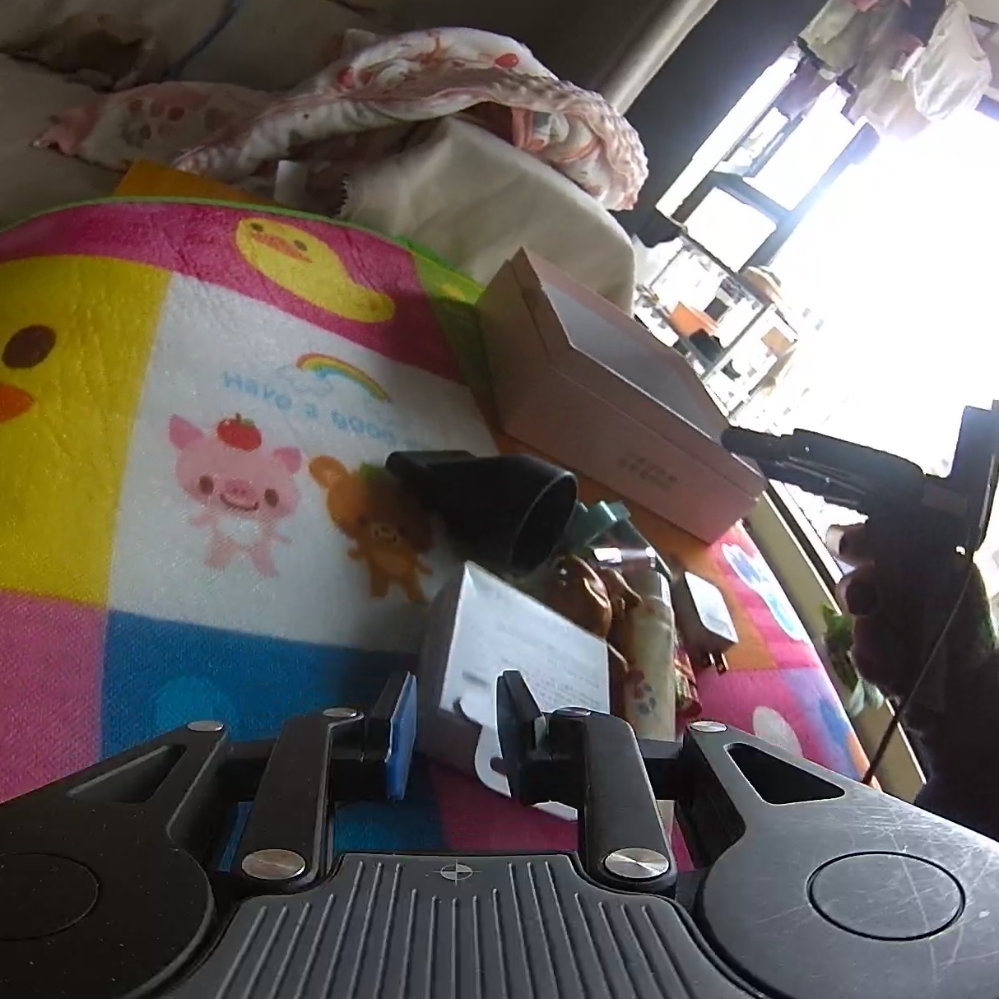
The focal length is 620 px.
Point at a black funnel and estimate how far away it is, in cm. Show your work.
Position in the image: (508, 508)
Opposite edges: (387, 461), (564, 530)
Size in pixels = √((564 - 387)² + (530 - 461)²) = 190 px
Physical size ≈ 8.1 cm
Distance = focal length · physical size / size in pixels = 620 · 8.1 / 190 = 26.4 cm
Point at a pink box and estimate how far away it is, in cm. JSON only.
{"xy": [586, 388], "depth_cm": 34.0}
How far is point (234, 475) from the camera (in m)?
0.209
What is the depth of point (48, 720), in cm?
12.1
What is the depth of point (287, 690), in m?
0.169
